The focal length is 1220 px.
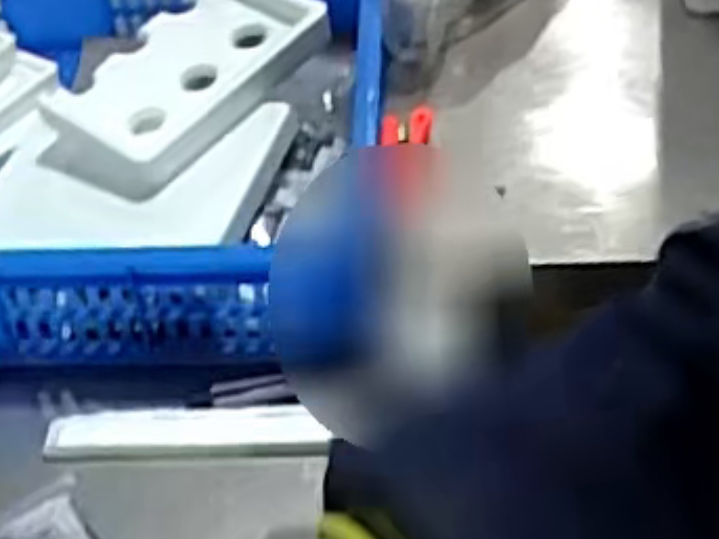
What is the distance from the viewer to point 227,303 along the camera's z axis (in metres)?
0.756

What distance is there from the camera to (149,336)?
78.9cm

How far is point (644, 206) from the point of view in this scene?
90.6 centimetres

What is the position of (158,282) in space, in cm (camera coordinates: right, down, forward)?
(-12.4, 0.8, 74.4)

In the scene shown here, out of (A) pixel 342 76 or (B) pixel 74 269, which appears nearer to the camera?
(B) pixel 74 269

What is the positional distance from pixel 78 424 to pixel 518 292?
0.297 metres

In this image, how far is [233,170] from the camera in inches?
32.25

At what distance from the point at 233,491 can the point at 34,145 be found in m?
0.305

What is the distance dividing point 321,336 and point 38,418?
0.191 meters

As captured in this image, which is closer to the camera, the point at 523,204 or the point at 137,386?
the point at 137,386

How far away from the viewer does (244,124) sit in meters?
0.823

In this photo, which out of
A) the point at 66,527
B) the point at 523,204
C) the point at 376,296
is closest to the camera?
the point at 66,527

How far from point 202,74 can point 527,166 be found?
0.823ft

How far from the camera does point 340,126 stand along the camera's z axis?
2.942 feet

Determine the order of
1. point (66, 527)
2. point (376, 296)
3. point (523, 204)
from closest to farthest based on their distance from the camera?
1. point (66, 527)
2. point (376, 296)
3. point (523, 204)

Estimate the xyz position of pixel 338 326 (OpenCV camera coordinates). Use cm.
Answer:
(-1.4, 3.5, 76.6)

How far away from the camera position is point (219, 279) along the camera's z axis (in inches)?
29.08

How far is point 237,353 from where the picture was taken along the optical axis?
2.632ft

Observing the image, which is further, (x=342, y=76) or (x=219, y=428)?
(x=342, y=76)

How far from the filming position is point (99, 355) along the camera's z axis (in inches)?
31.23

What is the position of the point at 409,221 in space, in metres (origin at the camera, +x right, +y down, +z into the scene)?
(0.033, -0.032, 0.815)

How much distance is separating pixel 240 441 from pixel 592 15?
51.1 cm

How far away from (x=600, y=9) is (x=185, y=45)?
0.390 m
